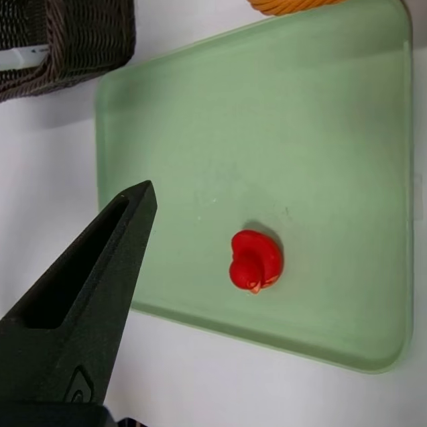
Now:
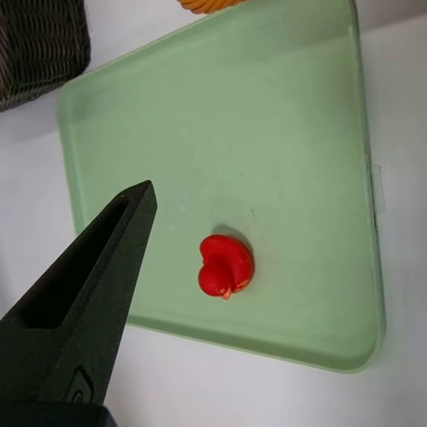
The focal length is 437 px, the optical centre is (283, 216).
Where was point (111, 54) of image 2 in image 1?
[157, 49]
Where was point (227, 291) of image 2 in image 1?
[257, 286]
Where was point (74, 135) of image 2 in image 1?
[109, 124]
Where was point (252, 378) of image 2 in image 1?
[269, 374]
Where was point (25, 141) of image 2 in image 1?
[55, 126]
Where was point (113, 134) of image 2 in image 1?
[150, 126]
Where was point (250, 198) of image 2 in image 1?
[286, 198]
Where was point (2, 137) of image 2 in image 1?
[31, 121]
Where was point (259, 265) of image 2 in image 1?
[289, 262]
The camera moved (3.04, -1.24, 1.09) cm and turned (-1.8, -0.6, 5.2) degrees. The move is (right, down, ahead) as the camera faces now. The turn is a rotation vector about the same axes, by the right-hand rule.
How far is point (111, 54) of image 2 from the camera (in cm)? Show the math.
Match in image 1: (157, 49)
Lens distortion: small
Corrected for the turn = (157, 49) rotated by (1.8, 0.6, -5.2) degrees = (145, 46)
Disparity in x = 145 - 111 = 34 px
Pixels from centre = 145 - 283 = -138 px
Depth = (focal length * move right - pixels from centre * move ahead) / disparity = (437 * 3.04 - (-138) * 1.09) / 34 = (1328.48 - (-150.42)) / 34 = 1478.9 / 34 = 43.5 cm
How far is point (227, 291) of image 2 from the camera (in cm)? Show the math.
Match in image 1: (257, 286)
Lens distortion: small
Corrected for the turn = (257, 286) rotated by (1.8, 0.6, -5.2) degrees = (267, 274)
Disparity in x = 267 - 227 = 40 px
Pixels from centre = 267 - 283 = -16 px
Depth = (focal length * move right - pixels from centre * move ahead) / disparity = (437 * 3.04 - (-16) * 1.09) / 40 = (1328.48 - (-17.44)) / 40 = 1345.92 / 40 = 33.6 cm
